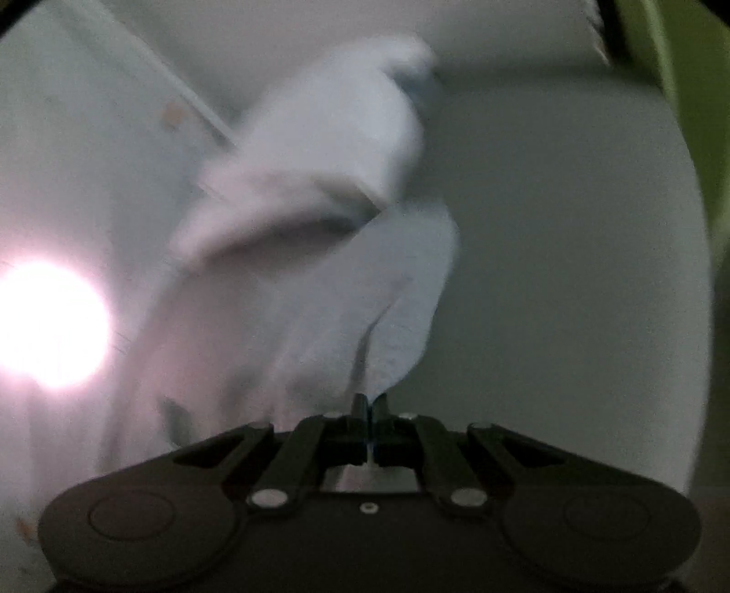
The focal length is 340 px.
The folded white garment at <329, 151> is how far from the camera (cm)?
about 27.2 centimetres
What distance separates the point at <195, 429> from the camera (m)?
about 0.324 metres
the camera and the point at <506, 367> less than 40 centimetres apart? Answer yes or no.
yes
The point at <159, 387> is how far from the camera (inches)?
about 16.5 inches
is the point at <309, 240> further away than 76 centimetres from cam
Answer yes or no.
no
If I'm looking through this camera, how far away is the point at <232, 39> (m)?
about 0.431 metres
